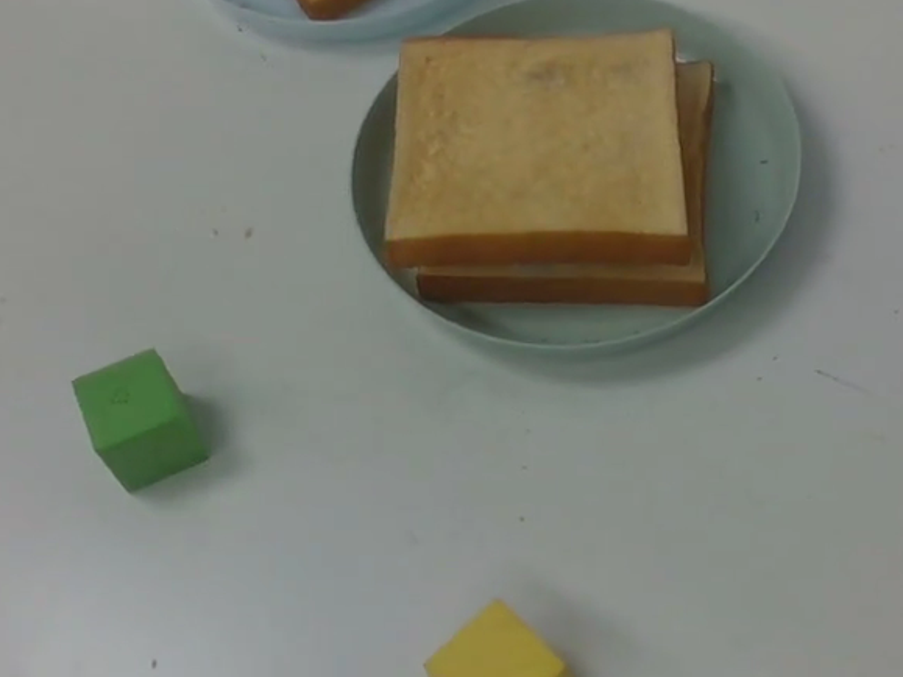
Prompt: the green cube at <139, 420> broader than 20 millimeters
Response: yes

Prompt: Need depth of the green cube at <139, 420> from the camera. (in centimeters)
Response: ~52.7 centimeters

